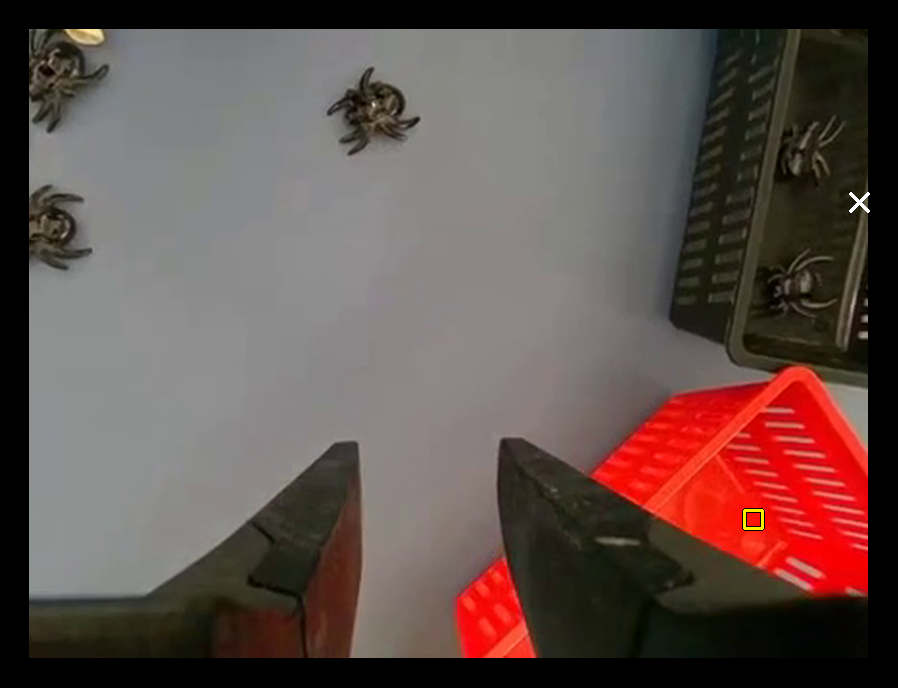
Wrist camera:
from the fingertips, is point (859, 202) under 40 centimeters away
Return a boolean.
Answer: True
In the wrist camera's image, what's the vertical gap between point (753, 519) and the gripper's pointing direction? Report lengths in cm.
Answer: 9.5 centimeters down.
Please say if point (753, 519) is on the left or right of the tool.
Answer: Right.
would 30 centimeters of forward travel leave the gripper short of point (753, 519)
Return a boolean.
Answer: False
